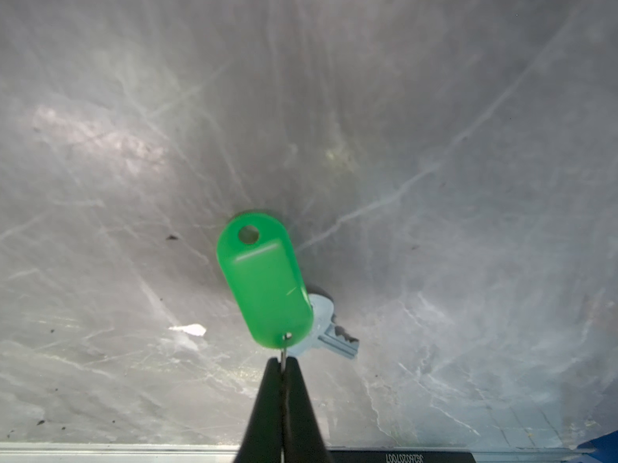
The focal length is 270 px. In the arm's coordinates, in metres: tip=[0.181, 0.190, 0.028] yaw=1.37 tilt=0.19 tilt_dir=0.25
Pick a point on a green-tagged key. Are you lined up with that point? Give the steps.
Green-tagged key: pixel (253, 250)
Where the gripper would land: (275, 324)
Gap right in the picture ≈ -0.006 m
Gap up in the picture ≈ 0.044 m
Picture right, in the arm's axes = (cos(yaw), sin(yaw)) = (cos(1.37), sin(1.37)) = (0.199, 0.980)
Picture up, in the arm's axes = (-sin(yaw), cos(yaw)) = (-0.980, 0.199)
Move = gap right · picture right + gap up · picture up = -0.006 · (0.199, 0.980) + 0.044 · (-0.980, 0.199) = (-0.044, 0.003) m
Goal = tip + move = (0.181, 0.190) + (-0.044, 0.003) = (0.137, 0.193) m
Distance to move = √((-0.044)² + 0.003²) = 0.044 m
Lined up (within 0.02 m)? 0.044 ≥ 0.02, so no
